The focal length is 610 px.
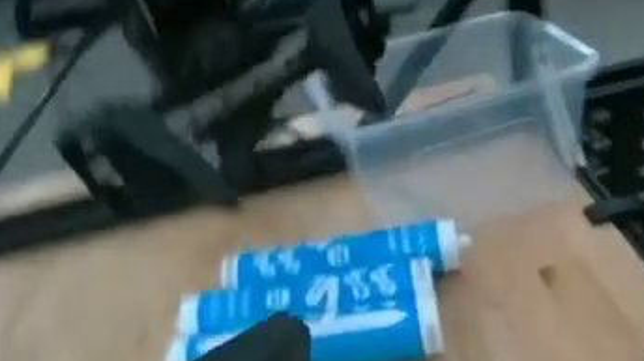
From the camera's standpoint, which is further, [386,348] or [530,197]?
[530,197]

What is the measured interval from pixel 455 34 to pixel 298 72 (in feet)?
1.130

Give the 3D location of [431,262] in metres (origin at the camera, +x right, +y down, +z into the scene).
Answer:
(0.094, 0.070, 0.507)

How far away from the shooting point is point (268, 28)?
1.063ft

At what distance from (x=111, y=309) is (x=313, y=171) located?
0.263 m

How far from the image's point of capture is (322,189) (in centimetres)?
71.2

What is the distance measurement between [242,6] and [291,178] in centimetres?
42.3

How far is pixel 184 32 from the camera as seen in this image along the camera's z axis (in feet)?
1.075

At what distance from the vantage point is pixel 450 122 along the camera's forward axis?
50.4 cm

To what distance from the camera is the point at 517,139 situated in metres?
0.527

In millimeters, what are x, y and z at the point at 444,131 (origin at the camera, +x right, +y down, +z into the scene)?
(105, -42, 510)

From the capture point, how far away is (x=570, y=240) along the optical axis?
0.533m

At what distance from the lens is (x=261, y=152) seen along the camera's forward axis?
775 mm

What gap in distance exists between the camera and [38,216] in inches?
31.19

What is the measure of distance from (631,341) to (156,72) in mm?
377

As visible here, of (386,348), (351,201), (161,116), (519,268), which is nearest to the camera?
(161,116)

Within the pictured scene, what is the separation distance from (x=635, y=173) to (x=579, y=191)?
191mm

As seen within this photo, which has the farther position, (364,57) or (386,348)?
(386,348)

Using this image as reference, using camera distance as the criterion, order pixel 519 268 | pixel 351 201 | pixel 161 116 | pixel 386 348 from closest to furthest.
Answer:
pixel 161 116 < pixel 386 348 < pixel 519 268 < pixel 351 201

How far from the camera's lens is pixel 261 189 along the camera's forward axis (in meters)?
0.744

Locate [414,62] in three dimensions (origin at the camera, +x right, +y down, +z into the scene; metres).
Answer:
(0.098, -0.123, 0.630)

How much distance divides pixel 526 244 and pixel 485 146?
10.2cm

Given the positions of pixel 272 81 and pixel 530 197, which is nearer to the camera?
pixel 272 81
